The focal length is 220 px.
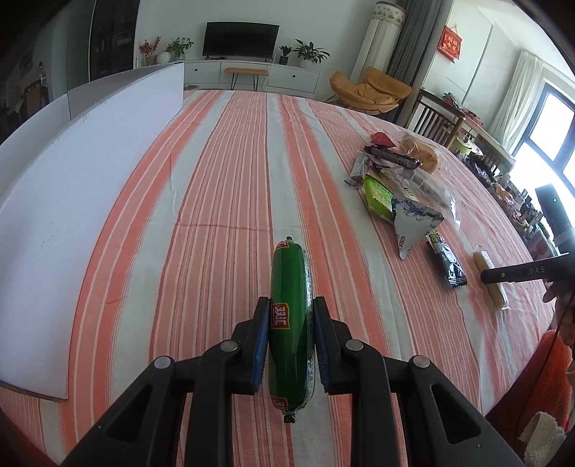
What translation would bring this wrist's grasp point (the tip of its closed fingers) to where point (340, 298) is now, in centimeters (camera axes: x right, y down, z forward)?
(3.7, 0.4, 2.8)

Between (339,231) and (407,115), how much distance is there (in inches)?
99.15

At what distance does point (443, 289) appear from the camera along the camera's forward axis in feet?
0.609

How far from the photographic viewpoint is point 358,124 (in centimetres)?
44.8

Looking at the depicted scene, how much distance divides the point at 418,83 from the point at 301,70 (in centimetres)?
132.4

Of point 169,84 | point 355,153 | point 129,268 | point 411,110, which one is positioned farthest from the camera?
point 411,110

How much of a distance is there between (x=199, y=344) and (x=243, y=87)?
271.8 cm

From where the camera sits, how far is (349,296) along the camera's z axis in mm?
161

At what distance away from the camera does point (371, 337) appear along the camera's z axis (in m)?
0.143

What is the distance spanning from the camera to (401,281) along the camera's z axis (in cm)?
18.1

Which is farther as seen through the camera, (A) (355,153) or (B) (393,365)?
(A) (355,153)

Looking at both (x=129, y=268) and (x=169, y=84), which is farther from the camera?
(x=169, y=84)

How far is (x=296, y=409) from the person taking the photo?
7.8cm

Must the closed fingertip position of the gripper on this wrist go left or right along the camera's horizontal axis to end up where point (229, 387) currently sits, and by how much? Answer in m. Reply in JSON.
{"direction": "left", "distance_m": 0.020}

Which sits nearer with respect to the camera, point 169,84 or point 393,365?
point 393,365

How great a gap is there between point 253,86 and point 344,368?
9.022 ft

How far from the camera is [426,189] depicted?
275mm

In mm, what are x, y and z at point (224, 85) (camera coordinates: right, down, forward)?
(-759, -1853, 1976)

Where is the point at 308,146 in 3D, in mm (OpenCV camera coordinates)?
(26, -146, 301)

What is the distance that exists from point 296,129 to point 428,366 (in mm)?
369

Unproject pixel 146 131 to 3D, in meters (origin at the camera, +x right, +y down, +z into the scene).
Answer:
(-0.173, -0.138, 0.197)

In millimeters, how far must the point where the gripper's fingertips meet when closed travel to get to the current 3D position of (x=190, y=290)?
68

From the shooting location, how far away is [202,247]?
0.160 metres

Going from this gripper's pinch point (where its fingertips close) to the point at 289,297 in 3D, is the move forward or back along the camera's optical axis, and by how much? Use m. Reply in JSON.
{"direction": "back", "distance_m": 0.024}

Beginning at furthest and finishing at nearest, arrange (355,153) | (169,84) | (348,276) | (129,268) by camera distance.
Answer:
(355,153)
(169,84)
(348,276)
(129,268)

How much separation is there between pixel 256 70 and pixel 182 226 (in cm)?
252.4

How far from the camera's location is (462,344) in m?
0.148
